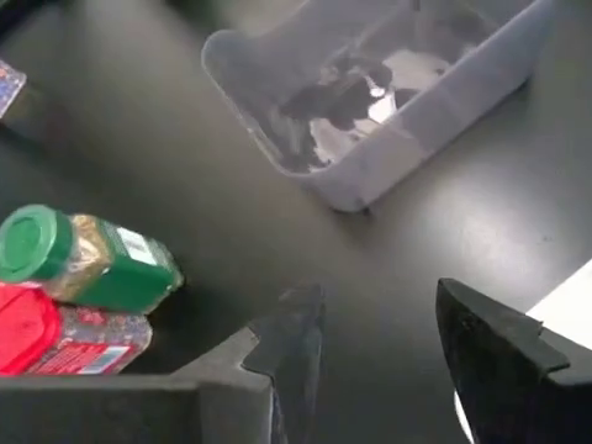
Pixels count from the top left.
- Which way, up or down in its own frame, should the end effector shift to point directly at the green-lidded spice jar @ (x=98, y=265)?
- down
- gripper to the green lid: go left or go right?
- left
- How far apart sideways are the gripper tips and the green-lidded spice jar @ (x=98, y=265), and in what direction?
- left 6.0 inches
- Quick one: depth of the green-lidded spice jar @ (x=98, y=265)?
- around 9.1 inches
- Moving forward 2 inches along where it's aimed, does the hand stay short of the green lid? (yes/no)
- yes
